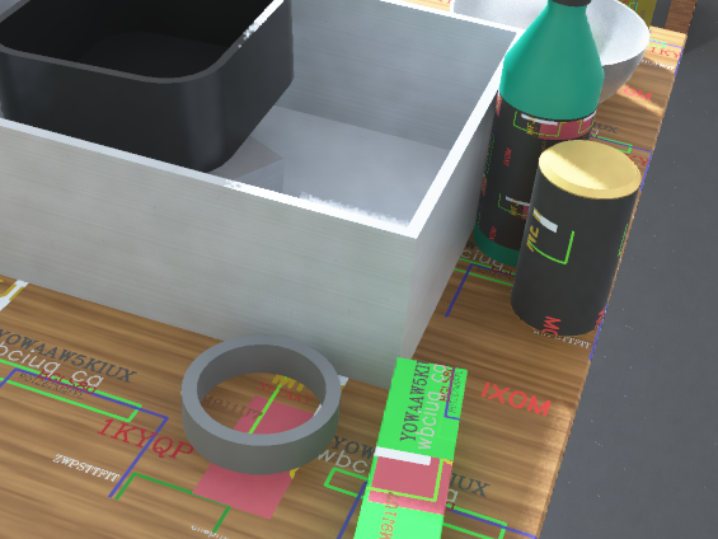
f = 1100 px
distance from camera to the bin seen at <151, 41>? (Unit: inches)
Answer: ~35.4 inches
ok so pixel <677, 249> and the can seen at <573, 237>, which one is further away from the camera in this shot
Answer: pixel <677, 249>
How far back from the lens is the bottle seen at <538, 109>? (Unit: inches)
Answer: ~28.7 inches
